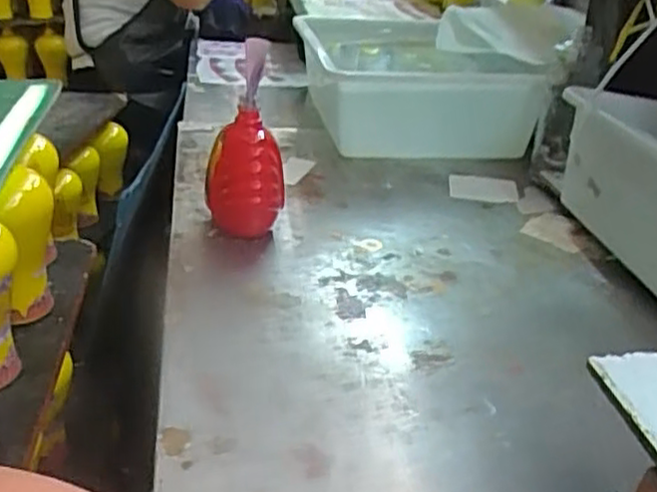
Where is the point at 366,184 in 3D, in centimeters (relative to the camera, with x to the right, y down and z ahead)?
(5.4, -8.7, 103.7)

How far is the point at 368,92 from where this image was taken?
103.8cm

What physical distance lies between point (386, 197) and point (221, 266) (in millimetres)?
280

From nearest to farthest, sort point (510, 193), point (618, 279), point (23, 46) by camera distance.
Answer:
point (618, 279) → point (510, 193) → point (23, 46)

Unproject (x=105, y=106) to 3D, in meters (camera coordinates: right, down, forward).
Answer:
(-0.436, -0.273, 1.404)

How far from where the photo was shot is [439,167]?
3.648 ft

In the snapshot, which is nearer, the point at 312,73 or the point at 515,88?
the point at 515,88

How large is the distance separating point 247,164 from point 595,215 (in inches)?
16.60

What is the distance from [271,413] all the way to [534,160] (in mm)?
620

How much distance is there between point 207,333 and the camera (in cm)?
70.0

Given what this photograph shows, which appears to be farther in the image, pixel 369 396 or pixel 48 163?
pixel 48 163

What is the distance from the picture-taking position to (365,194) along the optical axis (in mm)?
1002

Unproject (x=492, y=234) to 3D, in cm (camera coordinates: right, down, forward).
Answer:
(20.9, -1.5, 93.8)

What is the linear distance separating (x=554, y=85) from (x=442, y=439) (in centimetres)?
62.2

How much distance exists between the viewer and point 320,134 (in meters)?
1.22

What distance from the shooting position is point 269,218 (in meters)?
0.88

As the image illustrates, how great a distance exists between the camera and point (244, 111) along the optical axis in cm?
82.6

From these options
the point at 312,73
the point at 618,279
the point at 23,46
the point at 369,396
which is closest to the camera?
the point at 369,396

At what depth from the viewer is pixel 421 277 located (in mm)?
832

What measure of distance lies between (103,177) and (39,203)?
2.530ft

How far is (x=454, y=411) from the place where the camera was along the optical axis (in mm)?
637

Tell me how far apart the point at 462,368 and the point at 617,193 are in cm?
30.4

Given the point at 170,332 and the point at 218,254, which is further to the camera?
the point at 218,254
